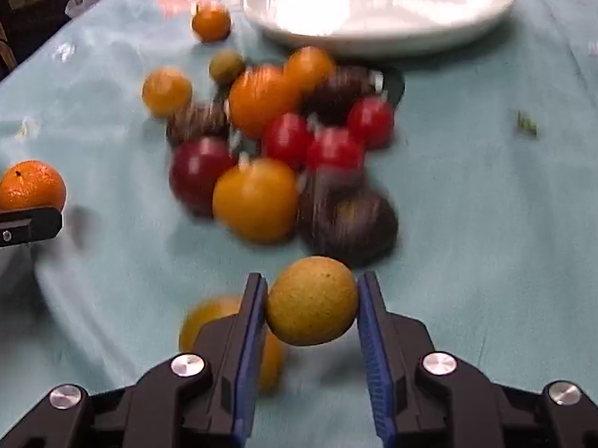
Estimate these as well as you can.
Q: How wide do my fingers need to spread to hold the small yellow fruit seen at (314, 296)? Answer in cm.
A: About 2.4 centimetres.
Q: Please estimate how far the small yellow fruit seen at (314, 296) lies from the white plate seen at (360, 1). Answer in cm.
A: That's roughly 35.4 centimetres.
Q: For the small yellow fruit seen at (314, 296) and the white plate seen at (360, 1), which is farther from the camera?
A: My answer is the white plate.
